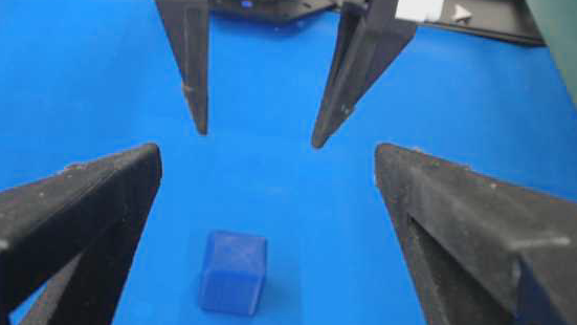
**Question:** Can you estimate how wide the block actually is?
A) 27 millimeters
B) 39 millimeters
**Answer:** B)

**Question:** Depth of the block from the viewer?
A) 4232 millimeters
B) 428 millimeters
C) 1971 millimeters
D) 918 millimeters
**Answer:** B)

